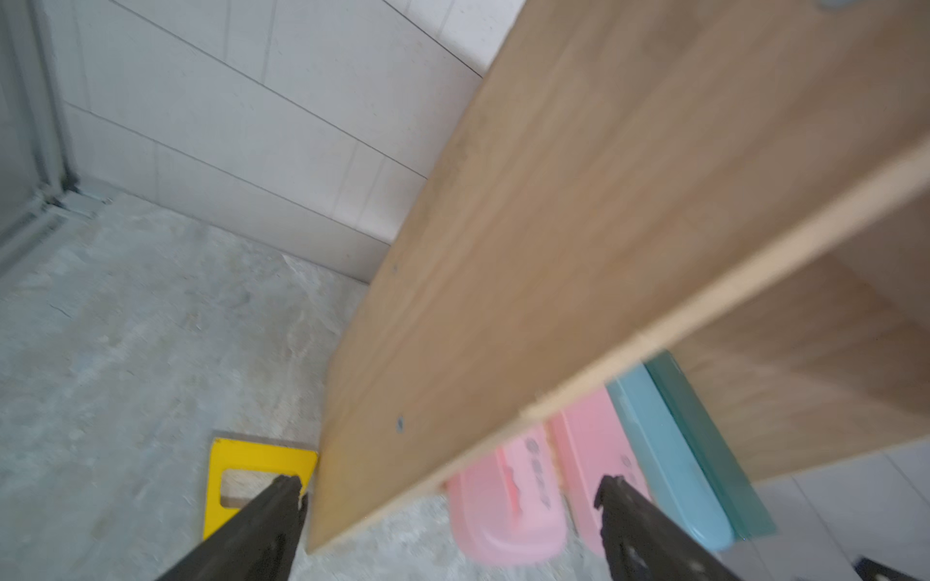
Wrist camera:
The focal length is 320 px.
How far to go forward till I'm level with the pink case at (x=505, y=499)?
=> 0.053 m along the approach axis.
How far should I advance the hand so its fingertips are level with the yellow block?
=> 0.152 m.
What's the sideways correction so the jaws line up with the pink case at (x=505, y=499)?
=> 0.030 m right.
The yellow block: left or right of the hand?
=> Hmm, left.
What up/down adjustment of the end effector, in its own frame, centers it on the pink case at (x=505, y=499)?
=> Nudge it 0.083 m down.
